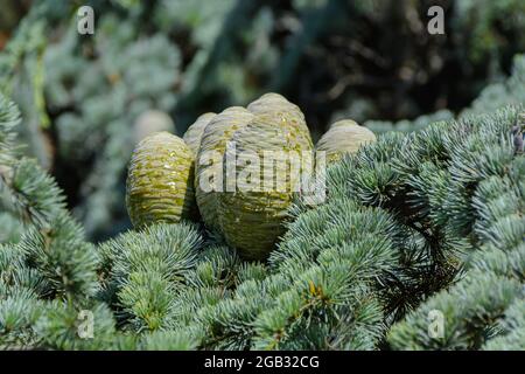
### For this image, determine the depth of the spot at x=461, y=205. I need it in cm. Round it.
The depth is 55 centimetres.

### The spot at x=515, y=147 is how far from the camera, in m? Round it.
I'd estimate 0.56 metres.

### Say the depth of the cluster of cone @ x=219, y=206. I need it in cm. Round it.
Its depth is about 61 centimetres.

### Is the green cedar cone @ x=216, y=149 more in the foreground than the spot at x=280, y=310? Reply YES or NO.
NO

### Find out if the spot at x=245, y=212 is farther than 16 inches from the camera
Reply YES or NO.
YES

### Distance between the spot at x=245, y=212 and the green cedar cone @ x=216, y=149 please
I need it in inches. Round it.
It's about 2 inches.

